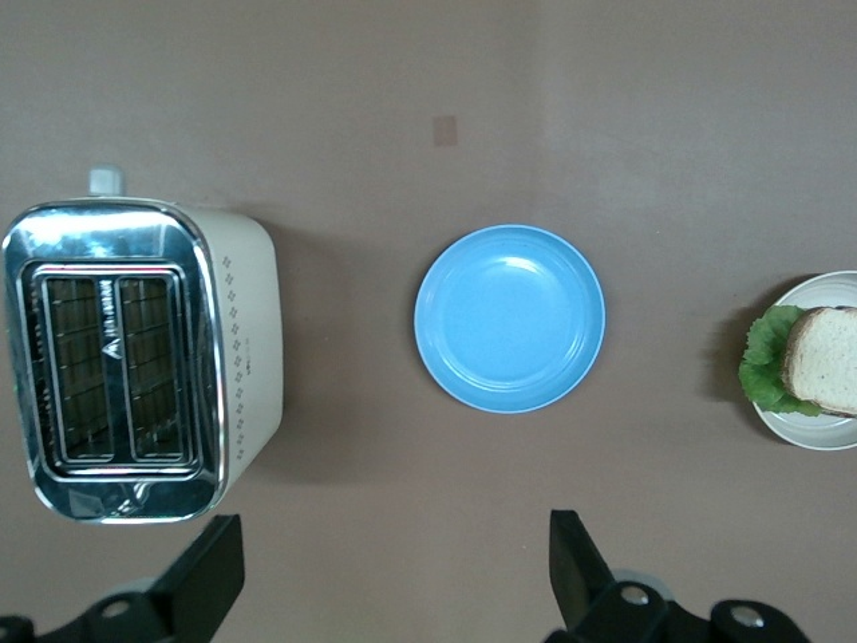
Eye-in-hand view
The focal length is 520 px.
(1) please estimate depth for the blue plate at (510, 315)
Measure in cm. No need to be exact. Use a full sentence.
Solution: The blue plate at (510, 315) appears at a camera distance of 56 cm.
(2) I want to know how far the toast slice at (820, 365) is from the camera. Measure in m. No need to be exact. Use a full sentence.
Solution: In this image, the depth of the toast slice at (820, 365) is roughly 0.52 m.
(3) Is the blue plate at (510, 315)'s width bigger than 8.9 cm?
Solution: yes
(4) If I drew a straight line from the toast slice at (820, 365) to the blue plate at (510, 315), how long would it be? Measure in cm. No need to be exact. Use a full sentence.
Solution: A straight line from the toast slice at (820, 365) to the blue plate at (510, 315) would be 31 cm long.
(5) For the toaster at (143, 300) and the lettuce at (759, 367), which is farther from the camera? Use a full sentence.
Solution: Comparing how far the toaster at (143, 300) and the lettuce at (759, 367) are from the camera, the farther is the lettuce.
